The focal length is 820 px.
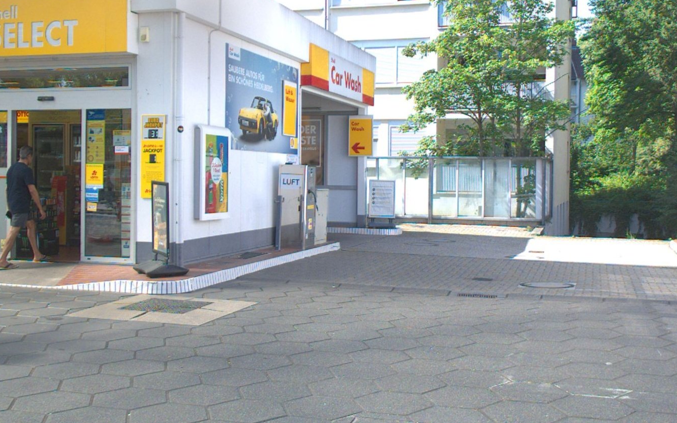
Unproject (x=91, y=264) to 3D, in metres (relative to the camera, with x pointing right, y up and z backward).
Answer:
(-3.49, -0.72, -11.64)

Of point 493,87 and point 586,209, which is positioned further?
point 586,209

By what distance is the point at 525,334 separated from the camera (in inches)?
300

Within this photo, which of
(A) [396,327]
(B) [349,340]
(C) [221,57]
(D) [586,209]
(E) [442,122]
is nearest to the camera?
(B) [349,340]

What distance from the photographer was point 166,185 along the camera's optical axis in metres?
11.1

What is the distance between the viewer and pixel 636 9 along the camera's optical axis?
3693 centimetres

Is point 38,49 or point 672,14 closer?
point 38,49

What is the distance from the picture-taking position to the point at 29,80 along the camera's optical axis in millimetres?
14761

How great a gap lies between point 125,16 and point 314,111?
33.7ft

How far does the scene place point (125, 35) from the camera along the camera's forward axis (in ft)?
36.4

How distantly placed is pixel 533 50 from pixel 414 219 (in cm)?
616

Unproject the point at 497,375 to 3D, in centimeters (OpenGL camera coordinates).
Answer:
(121, -119, -624)

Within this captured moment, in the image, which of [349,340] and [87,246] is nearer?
[349,340]

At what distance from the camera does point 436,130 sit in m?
28.6

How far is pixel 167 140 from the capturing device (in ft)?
36.9

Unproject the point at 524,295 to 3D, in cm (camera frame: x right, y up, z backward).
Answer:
(234, -101, -1027)

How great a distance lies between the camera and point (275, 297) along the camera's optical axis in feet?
32.1

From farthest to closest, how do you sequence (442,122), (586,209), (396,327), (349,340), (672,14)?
(586,209), (672,14), (442,122), (396,327), (349,340)

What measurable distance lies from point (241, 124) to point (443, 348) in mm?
7358

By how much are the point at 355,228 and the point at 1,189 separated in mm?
10232

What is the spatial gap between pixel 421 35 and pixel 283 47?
1465 centimetres

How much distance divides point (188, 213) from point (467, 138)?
19.1 m

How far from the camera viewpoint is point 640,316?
8599mm
